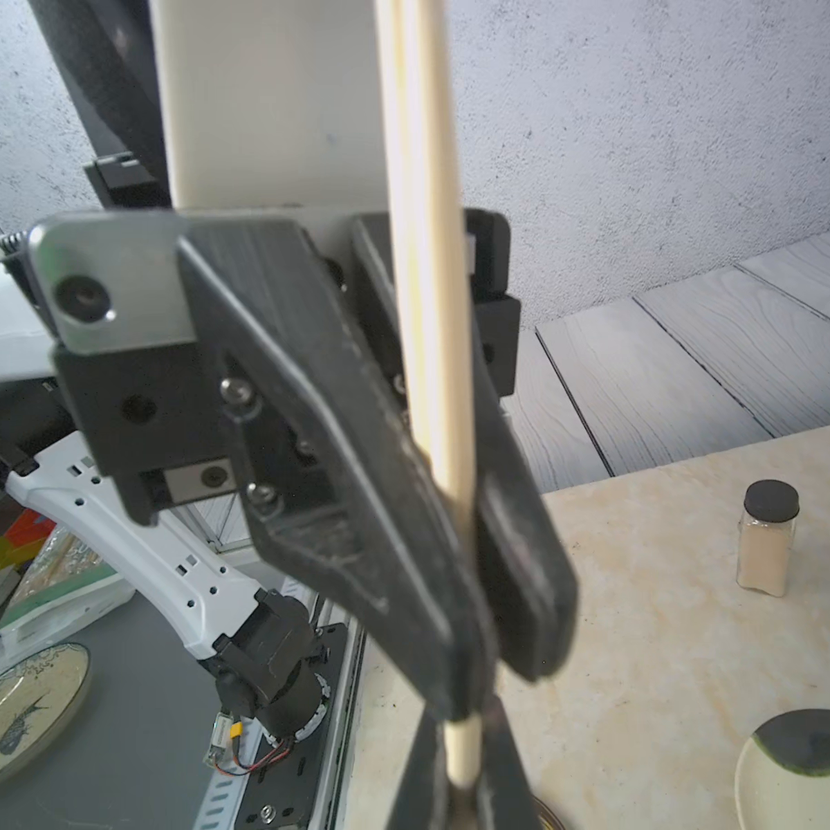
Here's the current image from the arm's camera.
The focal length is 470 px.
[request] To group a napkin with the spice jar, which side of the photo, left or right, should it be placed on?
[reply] Right
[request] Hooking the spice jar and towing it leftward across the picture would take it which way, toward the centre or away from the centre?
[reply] Toward the centre
